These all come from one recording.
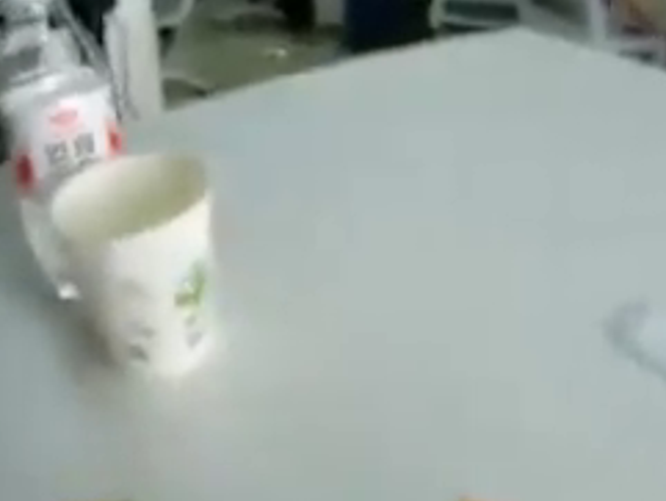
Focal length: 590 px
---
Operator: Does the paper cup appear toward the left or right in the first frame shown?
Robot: left
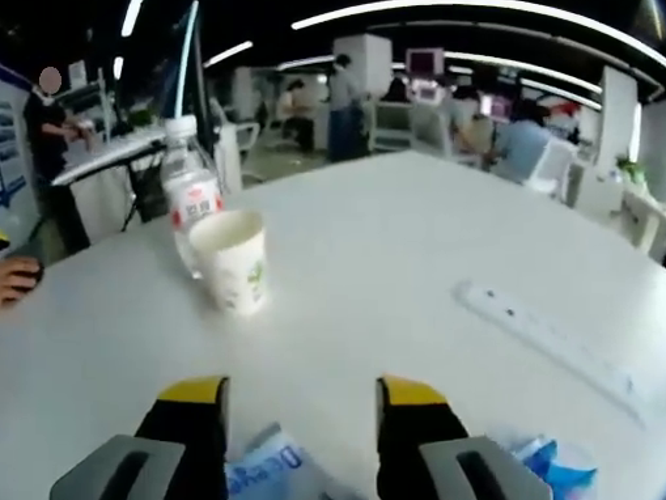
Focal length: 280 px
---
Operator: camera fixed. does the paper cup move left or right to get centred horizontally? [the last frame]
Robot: right
